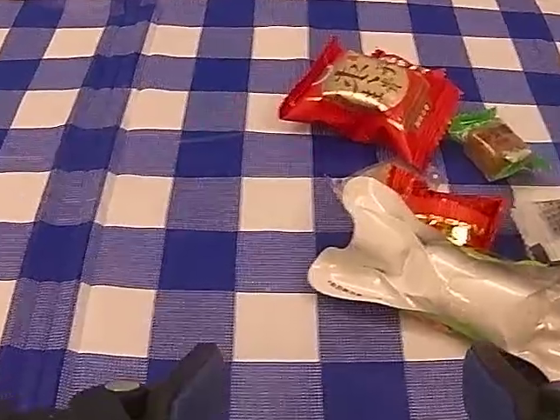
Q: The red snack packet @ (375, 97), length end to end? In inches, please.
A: I'd put the red snack packet @ (375, 97) at 2.6 inches.
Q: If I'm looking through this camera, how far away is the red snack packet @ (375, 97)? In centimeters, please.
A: 26.2 centimeters or so.
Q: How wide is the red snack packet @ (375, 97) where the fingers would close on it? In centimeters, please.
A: 4.0 centimeters or so.
